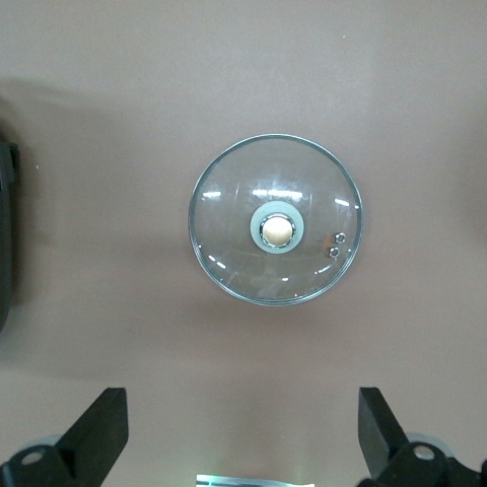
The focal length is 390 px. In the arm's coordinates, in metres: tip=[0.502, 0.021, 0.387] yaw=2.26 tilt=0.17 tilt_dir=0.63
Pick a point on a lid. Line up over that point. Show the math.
Lid: pixel (276, 218)
Spot straight below the gripper: (262, 229)
Gap right in the image ≈ 0.017 m
Gap up in the image ≈ 0.013 m
Image right, in the arm's axes = (cos(yaw), sin(yaw)) = (cos(2.26), sin(2.26)) = (-0.636, 0.772)
Image up, in the arm's axes = (-sin(yaw), cos(yaw)) = (-0.772, -0.636)
Move = gap right * image right + gap up * image up = 0.017 * (-0.636, 0.772) + 0.013 * (-0.772, -0.636) = (-0.021, 0.005) m
Goal = tip + move = (0.502, 0.021) + (-0.021, 0.005) = (0.481, 0.026) m
Distance to move = sqrt((-0.021)^2 + 0.005^2) = 0.022 m
Lined up before the move (within 0.02 m)? 0.022 >= 0.02, so no
